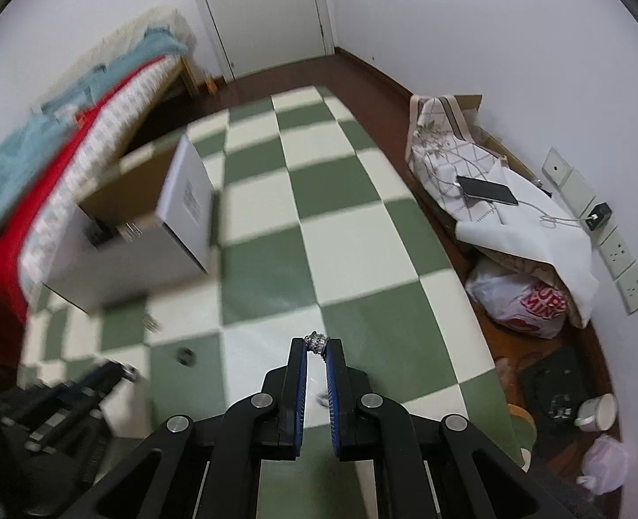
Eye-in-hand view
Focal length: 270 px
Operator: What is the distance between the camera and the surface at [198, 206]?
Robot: 234 mm.
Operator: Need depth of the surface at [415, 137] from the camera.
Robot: 626 mm.
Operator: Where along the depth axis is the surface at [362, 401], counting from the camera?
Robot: 71 mm.
